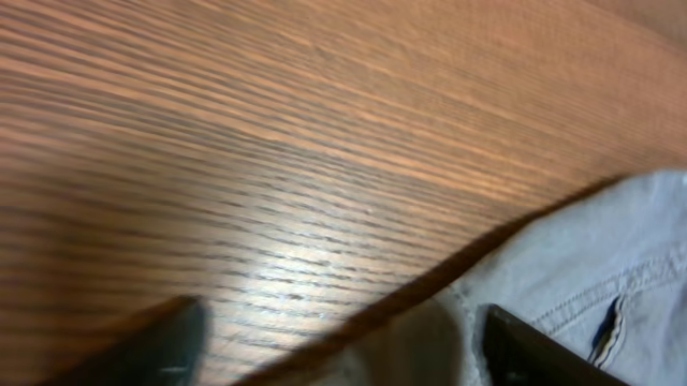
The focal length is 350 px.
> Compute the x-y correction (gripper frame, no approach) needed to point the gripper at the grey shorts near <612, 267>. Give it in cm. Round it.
right: 13; down: 3
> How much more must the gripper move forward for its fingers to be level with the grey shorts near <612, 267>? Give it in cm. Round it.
6
